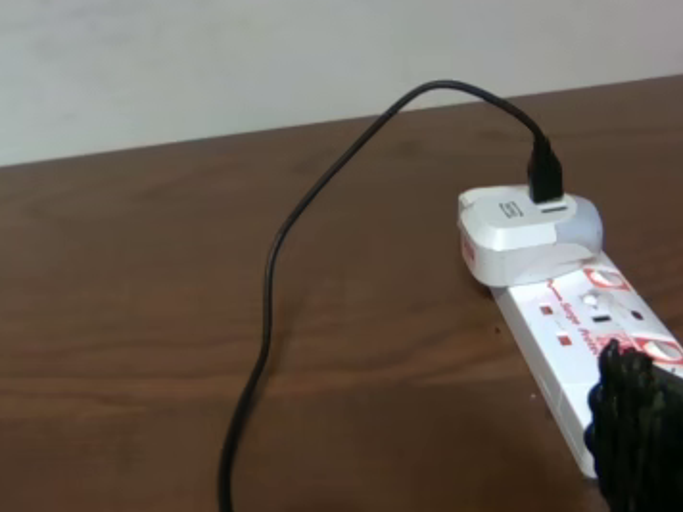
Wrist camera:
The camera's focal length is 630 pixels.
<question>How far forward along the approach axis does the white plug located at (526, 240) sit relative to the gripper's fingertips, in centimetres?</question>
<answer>21.4</answer>
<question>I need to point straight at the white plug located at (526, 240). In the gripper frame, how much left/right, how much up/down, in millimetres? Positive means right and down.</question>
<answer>(135, 77)</answer>
